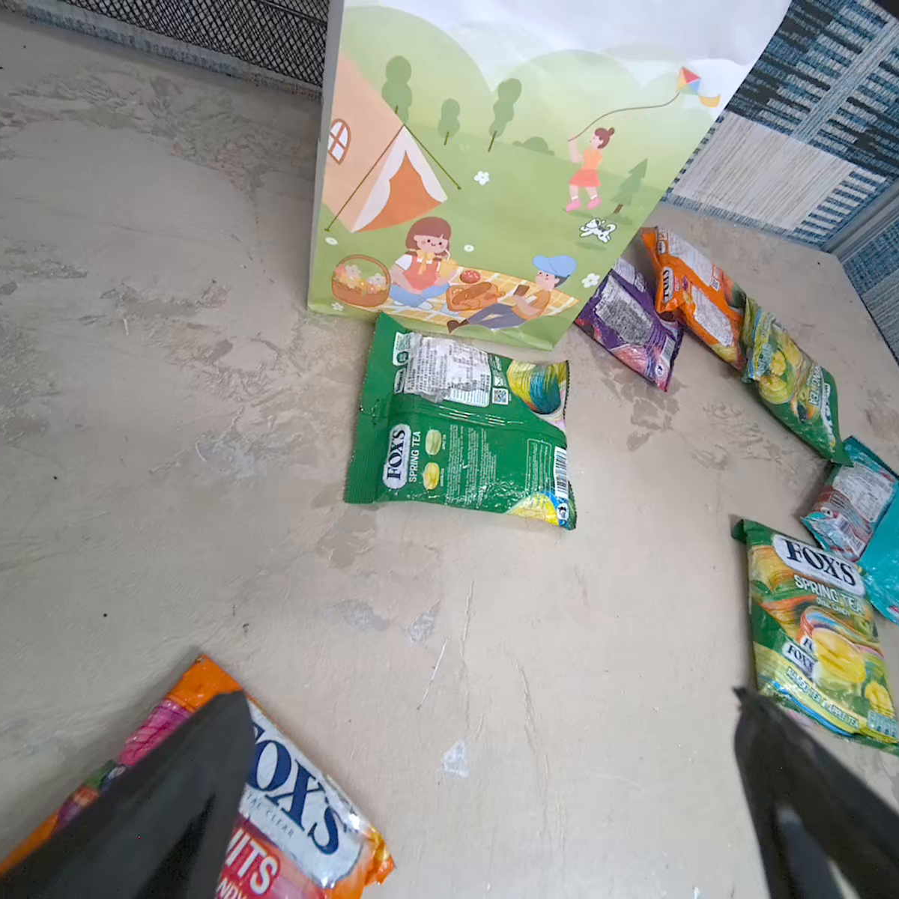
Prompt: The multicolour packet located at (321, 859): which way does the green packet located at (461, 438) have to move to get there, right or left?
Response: Left

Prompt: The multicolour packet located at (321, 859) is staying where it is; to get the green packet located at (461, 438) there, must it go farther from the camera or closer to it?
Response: Closer

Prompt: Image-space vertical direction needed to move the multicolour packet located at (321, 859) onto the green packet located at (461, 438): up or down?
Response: Up

